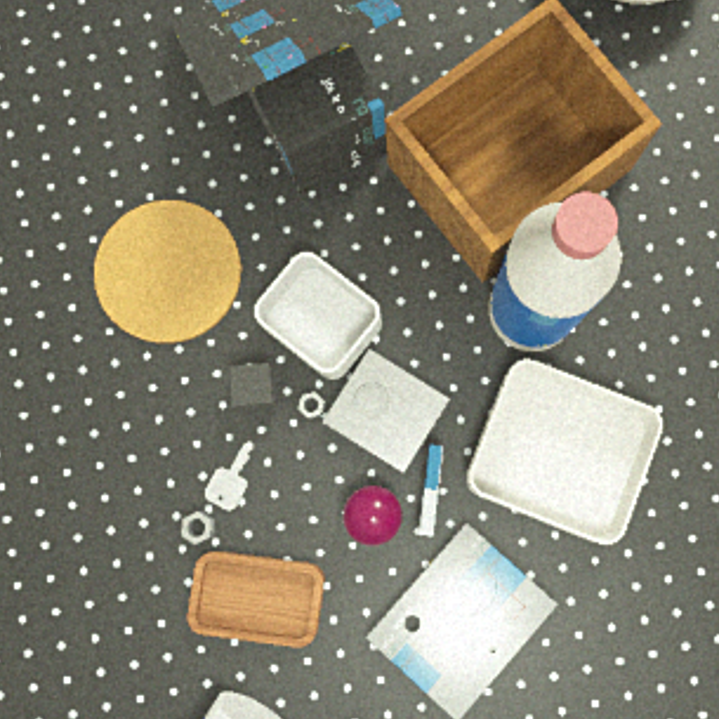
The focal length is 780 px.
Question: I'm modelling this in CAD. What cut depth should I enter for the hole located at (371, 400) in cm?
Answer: 0.4

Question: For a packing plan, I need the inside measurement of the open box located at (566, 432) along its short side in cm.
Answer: 9.2

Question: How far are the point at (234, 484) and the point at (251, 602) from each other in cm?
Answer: 8.1

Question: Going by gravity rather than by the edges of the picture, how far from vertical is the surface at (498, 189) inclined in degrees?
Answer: 90

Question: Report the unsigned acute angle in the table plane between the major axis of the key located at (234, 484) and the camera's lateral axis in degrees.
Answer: 62

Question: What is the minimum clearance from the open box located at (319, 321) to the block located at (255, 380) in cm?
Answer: 1.7

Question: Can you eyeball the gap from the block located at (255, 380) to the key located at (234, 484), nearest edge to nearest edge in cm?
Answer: 2.3

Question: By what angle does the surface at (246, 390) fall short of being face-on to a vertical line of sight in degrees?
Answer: 1

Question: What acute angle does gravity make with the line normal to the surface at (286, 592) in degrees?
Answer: 0

